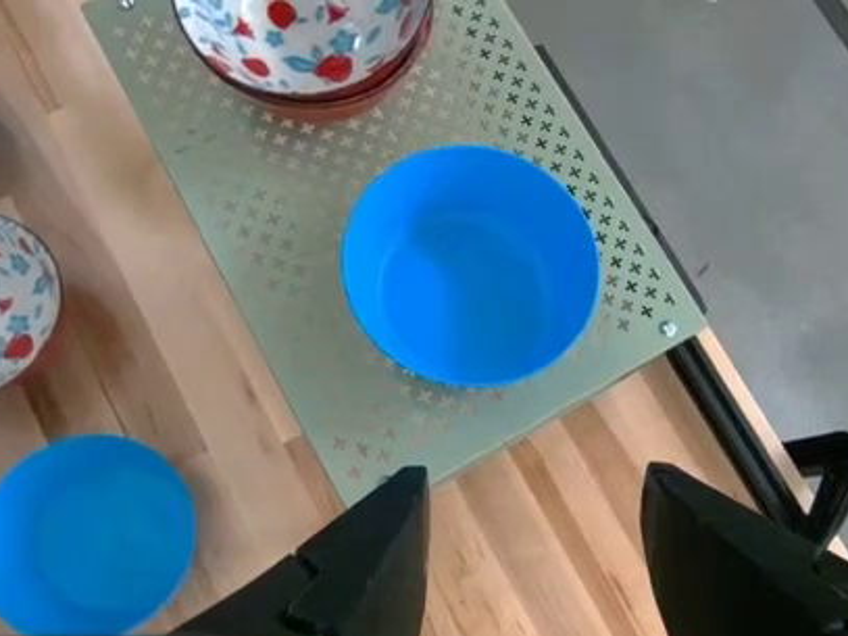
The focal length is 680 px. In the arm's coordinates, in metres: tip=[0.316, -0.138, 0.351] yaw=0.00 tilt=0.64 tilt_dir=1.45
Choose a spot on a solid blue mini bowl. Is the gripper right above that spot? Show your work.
Solid blue mini bowl: at (88, 532)
Where the gripper would land: (447, 546)
Error right in the picture: about -0.228 m
Error up in the picture: about 0.006 m
Picture right, in the arm's axes = (cos(yaw), sin(yaw)) = (cos(0.00), sin(0.00)) = (1.000, 0.000)
Picture up, in the arm's axes = (-sin(yaw), cos(yaw)) = (0.000, 1.000)
Move = error right * picture right + error up * picture up = -0.228 * (1.000, 0.000) + 0.006 * (0.000, 1.000) = (-0.228, 0.006) m
Target = tip + move = (0.316, -0.138) + (-0.228, 0.006) = (0.088, -0.132) m
Distance to move = sqrt((-0.228)^2 + 0.006^2) = 0.228 m
Lined up (within 0.02 m)? 0.228 >= 0.02, so no
